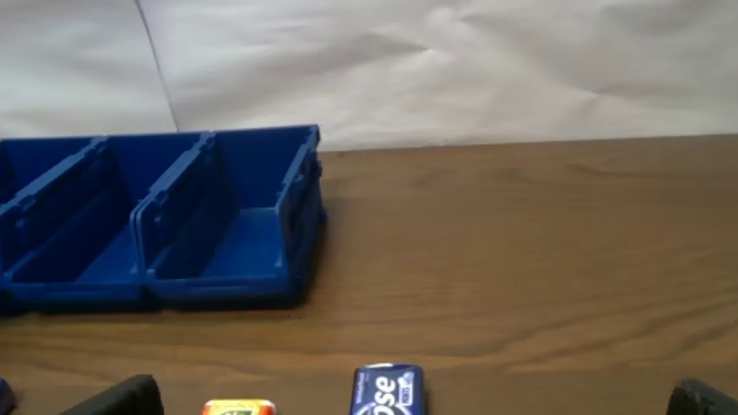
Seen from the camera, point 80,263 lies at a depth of 44.7cm.
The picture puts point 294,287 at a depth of 36.8cm.
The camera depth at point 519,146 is 58.9cm.
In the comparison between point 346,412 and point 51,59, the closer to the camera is point 346,412.
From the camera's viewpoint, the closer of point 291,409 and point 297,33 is point 291,409.
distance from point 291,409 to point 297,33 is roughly 38.1cm
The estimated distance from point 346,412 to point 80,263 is 27.1cm.
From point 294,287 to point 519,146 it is 33.6cm.
